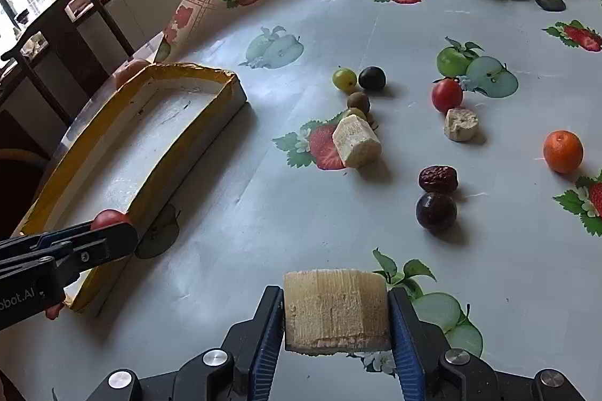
**How wide is the pale yellow cut chunk seen at (x=335, y=309) from the gripper's point of view? A rough figure will do. Reply in plain English.**
About 3 cm, judging by the image.

**I'd like the distance from the camera to the pale yellow cut chunk seen at (x=335, y=309). A rough figure will do. Reply in plain English.**
10 cm.

**Which object lies further away from the lens, the yellow-rimmed white tray seen at (x=136, y=150) or the cherry tomato seen at (x=447, y=95)? Reply in plain English.**
Looks like the yellow-rimmed white tray.

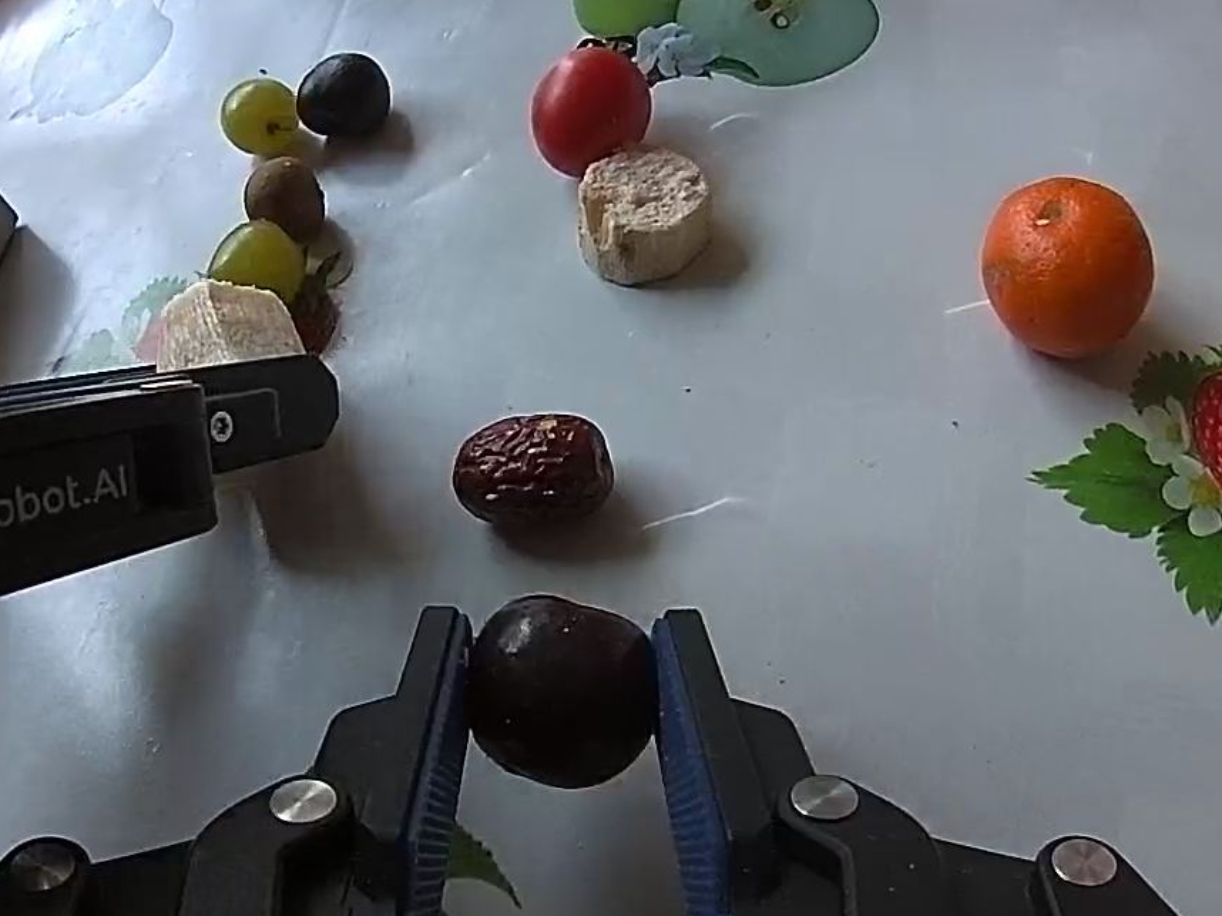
**How wide is the cherry tomato seen at (x=590, y=106) from the gripper's point of view? A rough figure will do. Reply in plain English.**
About 3 cm, judging by the image.

**I'd like the distance from the camera to the cherry tomato seen at (x=590, y=106). A rough figure will do. Reply in plain English.**
20 cm.

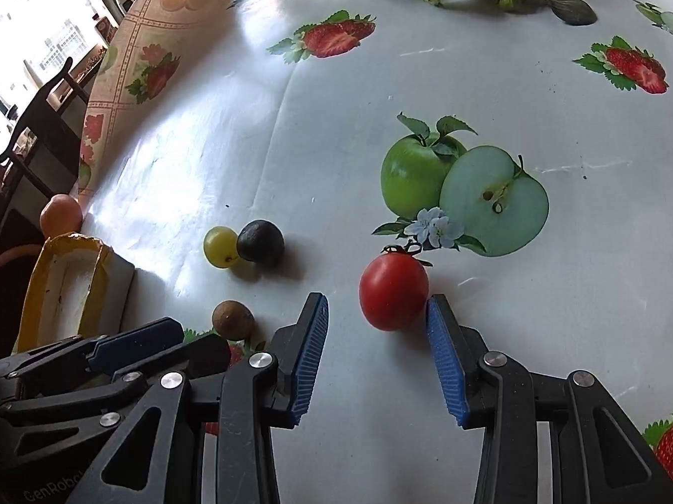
**How wide is the red cherry tomato seen at (x=392, y=289) from the gripper's point of view? A rough figure will do. Reply in plain English.**
About 3 cm, judging by the image.

**I'd like the distance from the camera to the red cherry tomato seen at (x=392, y=289). A rough figure will do. Reply in plain English.**
12 cm.

